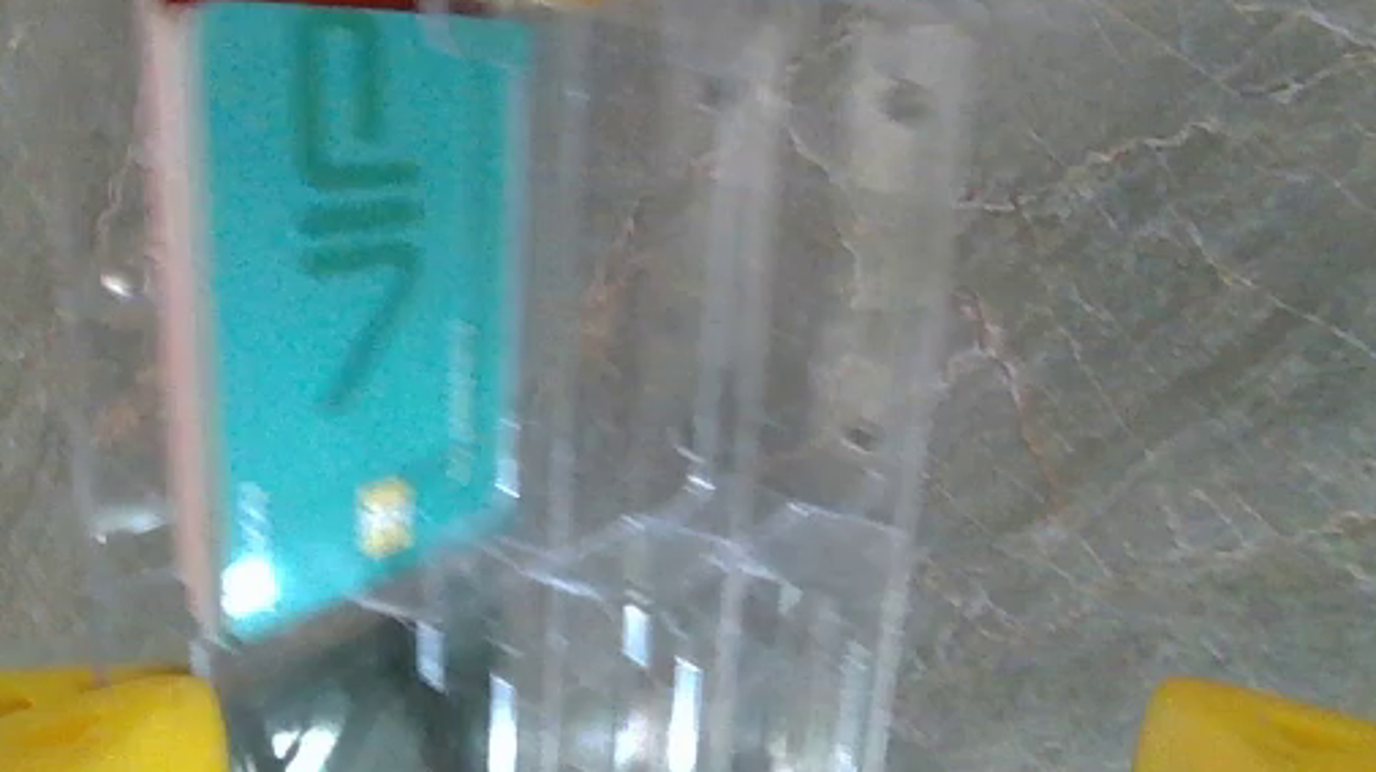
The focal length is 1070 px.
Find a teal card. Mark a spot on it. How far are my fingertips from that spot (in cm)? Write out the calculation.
Where the fingertips would meet: at (681, 730), depth ≈ 9.3 cm
Teal card: at (360, 129), depth ≈ 13.6 cm
Forward = object depth − fingertip depth = 13.6 − 9.3 = 4.3 cm
Right of the fingertips ≈ -4.1 cm
Down from the fingertips ≈ -6.1 cm
Total distance = √(forward² + right² + down²) = √(4.3² + (-4.1)² + (-6.1)²) = 8.5 cm
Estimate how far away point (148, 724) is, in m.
0.081
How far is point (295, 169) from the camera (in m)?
0.130
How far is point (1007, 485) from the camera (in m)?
0.195
